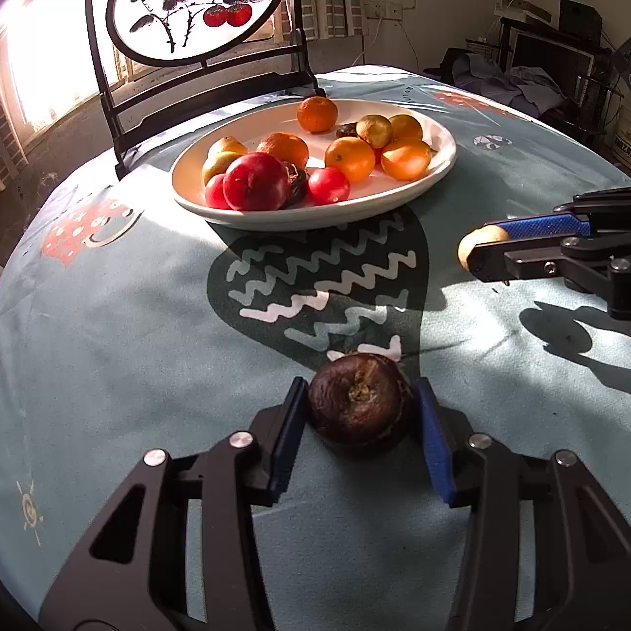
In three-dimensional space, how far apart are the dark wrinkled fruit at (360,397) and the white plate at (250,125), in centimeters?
It comes to 32.7 cm.
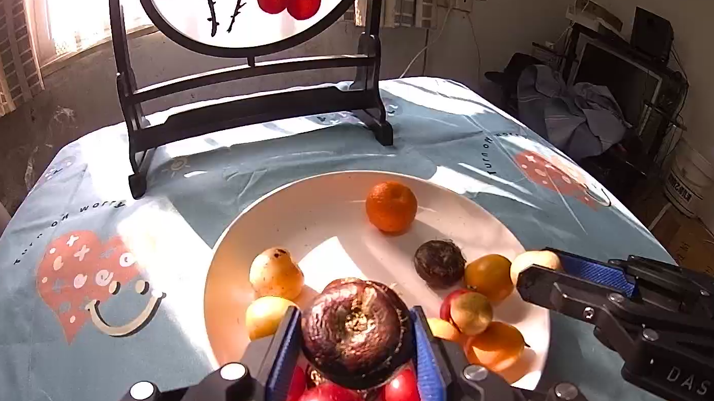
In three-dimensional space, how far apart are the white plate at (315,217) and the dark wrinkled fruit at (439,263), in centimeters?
It comes to 11.8 cm.
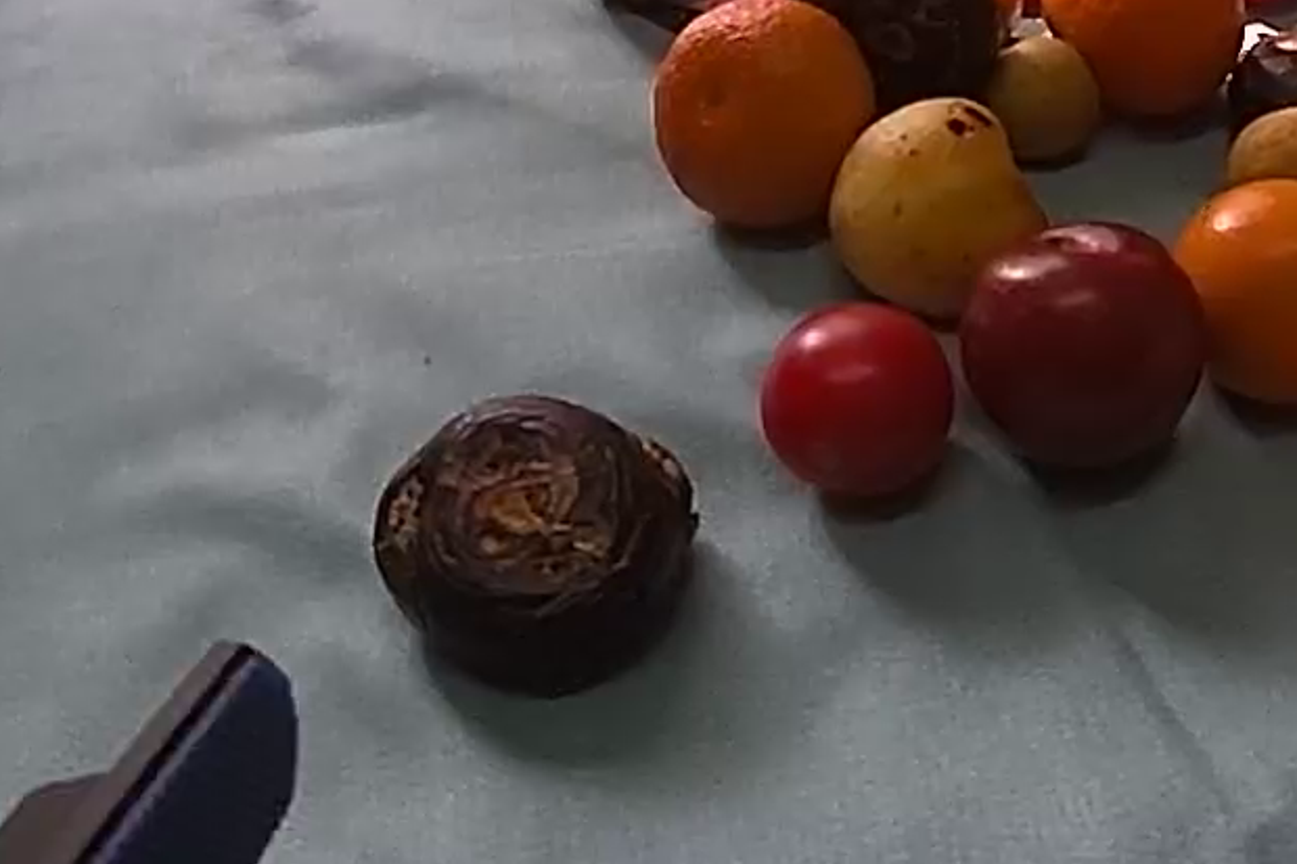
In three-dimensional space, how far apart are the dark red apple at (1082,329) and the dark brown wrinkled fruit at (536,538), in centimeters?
It comes to 8.5 cm.
